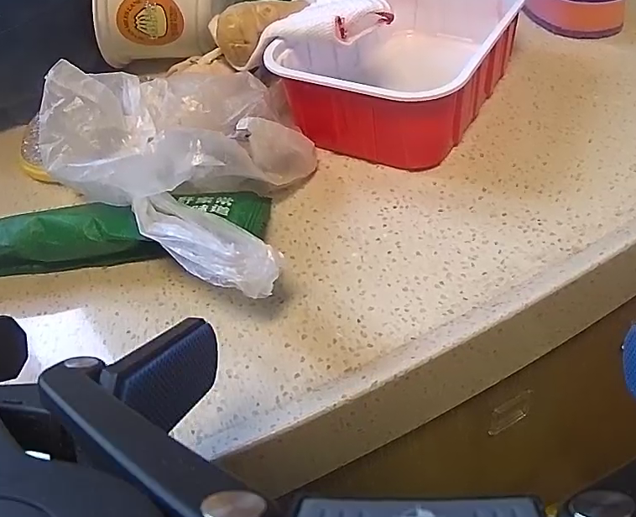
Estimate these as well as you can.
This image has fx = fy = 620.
<question>Along the camera's optical axis, how much farther is the point at <630, 7> than the point at <158, 176>?</question>
<answer>17.7 centimeters</answer>
<question>Roughly how far is the point at <152, 216> from the point at <614, 128> in the actual scene?</question>
<answer>26.4 centimeters</answer>
<question>Depth of the point at <407, 295> from the viewer?</question>
<answer>27.6 centimeters</answer>
<question>What's the distance from my viewpoint to the point at <204, 431>?</question>
<answer>24.2 centimeters</answer>
<question>Give me the depth of the point at <152, 216>.</question>
<answer>26.8 centimeters</answer>
<question>Distance between the point at <630, 7> and the point at <399, 218> please</question>
<answer>32.5 centimeters</answer>
